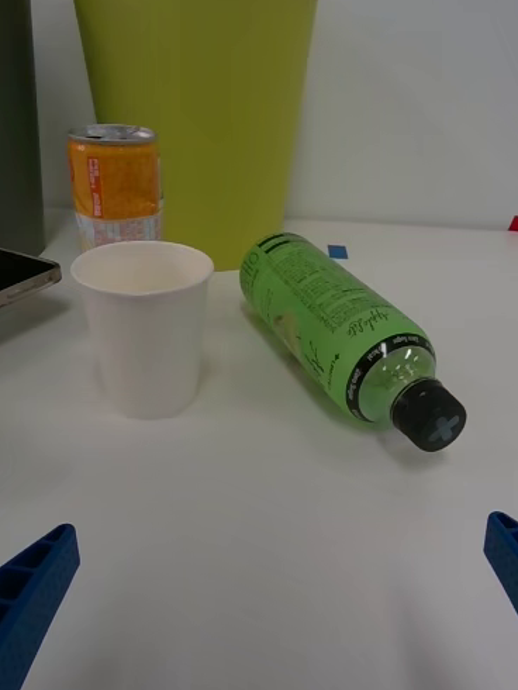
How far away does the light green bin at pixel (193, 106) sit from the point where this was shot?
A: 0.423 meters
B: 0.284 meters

A: 0.423 meters

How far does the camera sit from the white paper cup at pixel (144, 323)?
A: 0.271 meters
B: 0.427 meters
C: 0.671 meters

A: 0.271 meters

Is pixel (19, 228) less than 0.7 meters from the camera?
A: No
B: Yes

B: Yes

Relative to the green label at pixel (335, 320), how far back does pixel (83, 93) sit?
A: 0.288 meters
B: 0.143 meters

A: 0.288 meters

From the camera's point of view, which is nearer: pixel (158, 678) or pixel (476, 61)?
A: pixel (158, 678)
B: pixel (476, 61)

A: pixel (158, 678)

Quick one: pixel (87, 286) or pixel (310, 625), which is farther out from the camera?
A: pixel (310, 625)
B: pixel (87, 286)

B: pixel (87, 286)

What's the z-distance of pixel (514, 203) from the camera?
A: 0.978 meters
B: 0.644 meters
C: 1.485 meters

B: 0.644 meters

